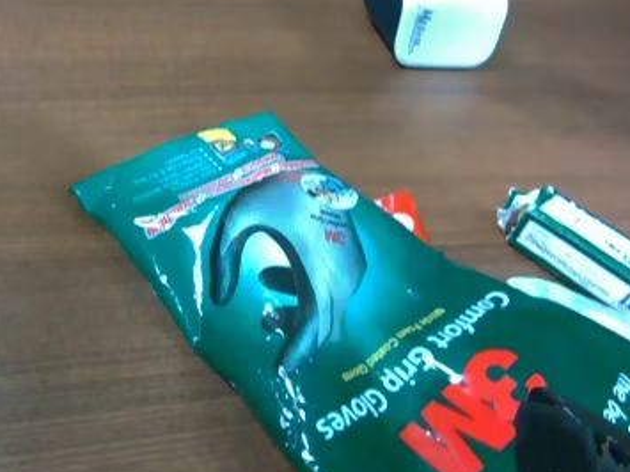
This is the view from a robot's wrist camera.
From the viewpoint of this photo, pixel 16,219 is 28 cm away.
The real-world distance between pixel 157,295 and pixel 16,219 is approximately 9 cm.
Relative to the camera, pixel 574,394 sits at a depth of 23 cm.
